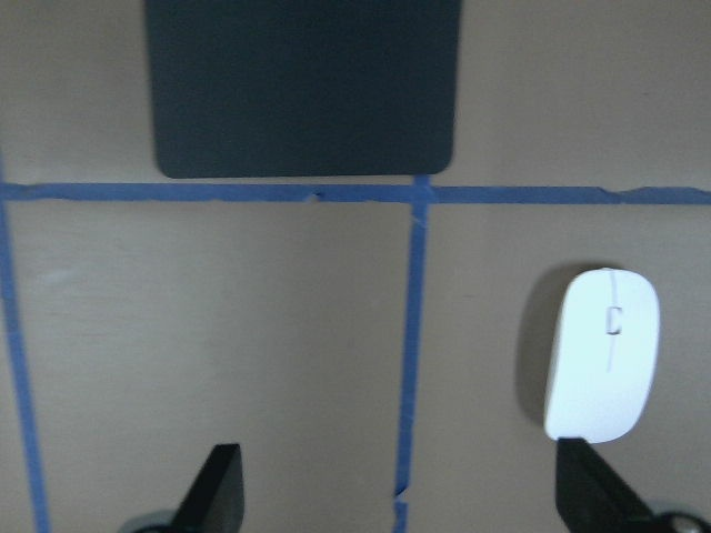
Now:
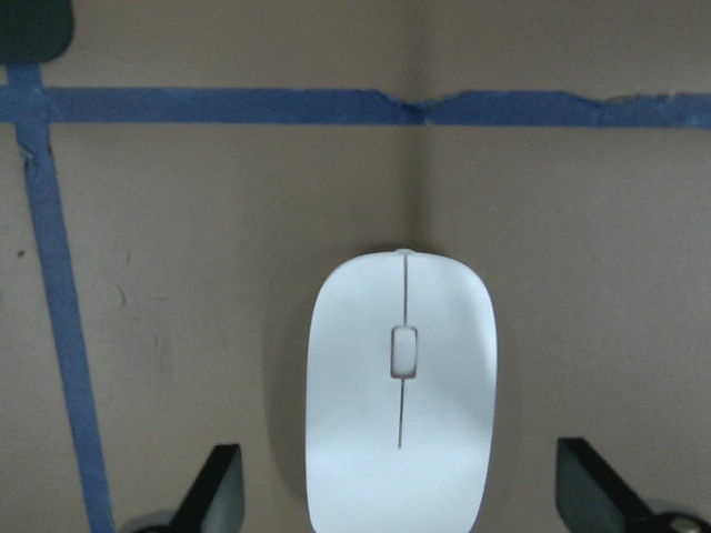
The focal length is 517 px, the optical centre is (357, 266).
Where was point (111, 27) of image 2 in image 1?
[470, 157]
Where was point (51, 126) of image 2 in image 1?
[430, 205]
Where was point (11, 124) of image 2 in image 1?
[410, 204]
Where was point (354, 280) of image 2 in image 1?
[588, 283]
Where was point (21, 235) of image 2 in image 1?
[401, 262]
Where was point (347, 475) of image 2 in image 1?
[577, 390]
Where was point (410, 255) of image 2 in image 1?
[615, 270]
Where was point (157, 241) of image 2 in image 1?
[474, 264]
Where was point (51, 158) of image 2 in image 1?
[426, 221]
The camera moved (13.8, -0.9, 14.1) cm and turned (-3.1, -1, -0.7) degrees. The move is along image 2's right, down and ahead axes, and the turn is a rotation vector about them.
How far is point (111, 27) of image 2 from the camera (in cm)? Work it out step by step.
Same point in image 1: (470, 157)
Lens distortion: small
Corrected for the turn = (470, 157) rotated by (3.1, 1, 0.7) degrees = (483, 128)
Shift in x = 483 − 111 = 372 px
Pixels from centre = 483 − 357 = 126 px
Depth = (focal length × move right − pixels from centre × move ahead) / shift = (517 × 13.8 − 126 × 14.1) / 372 = (7134.6 − 1776.6) / 372 = 5358 / 372 = 14.4 cm
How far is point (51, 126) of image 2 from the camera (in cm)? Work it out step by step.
Same point in image 1: (430, 205)
Lens distortion: small
Corrected for the turn = (430, 205) rotated by (3.1, 1, 0.7) degrees = (441, 177)
Shift in x = 441 − 51 = 390 px
Pixels from centre = 441 − 357 = 84 px
Depth = (focal length × move right − pixels from centre × move ahead) / shift = (517 × 13.8 − 84 × 14.1) / 390 = (7134.6 − 1184.4) / 390 = 5950.2 / 390 = 15.3 cm
